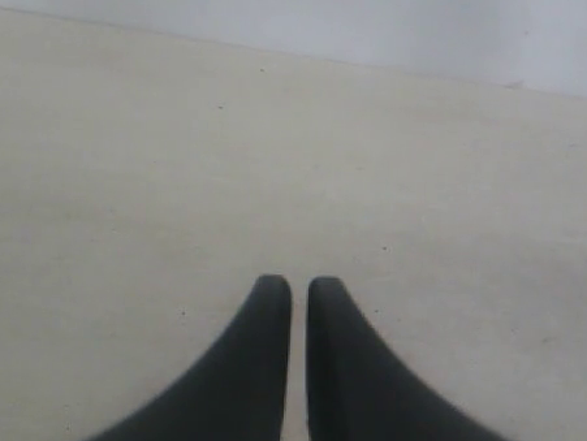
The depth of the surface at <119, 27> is 64.9 centimetres.
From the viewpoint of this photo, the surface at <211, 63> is 63.8 centimetres away.
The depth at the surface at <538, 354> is 39.5 centimetres.
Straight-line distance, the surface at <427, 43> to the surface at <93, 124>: 36.9 centimetres.
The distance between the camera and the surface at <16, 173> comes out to 44.4 centimetres.
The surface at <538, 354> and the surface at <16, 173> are 35.9 centimetres apart.
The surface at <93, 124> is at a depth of 50.8 centimetres.
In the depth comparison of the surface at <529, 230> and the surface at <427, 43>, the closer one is the surface at <529, 230>.
